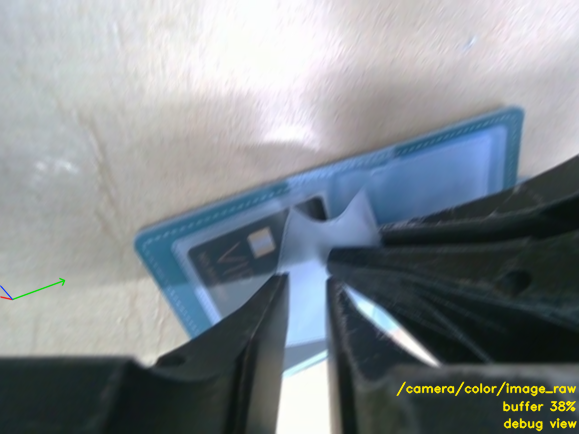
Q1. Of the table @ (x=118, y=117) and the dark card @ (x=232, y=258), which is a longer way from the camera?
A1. The dark card

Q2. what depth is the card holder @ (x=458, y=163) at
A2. Approximately 149 mm

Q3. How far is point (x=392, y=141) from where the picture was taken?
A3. Approximately 150 mm

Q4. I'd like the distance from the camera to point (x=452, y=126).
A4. Approximately 149 mm

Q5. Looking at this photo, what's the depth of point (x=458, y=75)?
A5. Approximately 142 mm

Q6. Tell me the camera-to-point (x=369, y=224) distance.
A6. Approximately 150 mm

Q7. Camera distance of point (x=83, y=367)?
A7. Approximately 34 mm

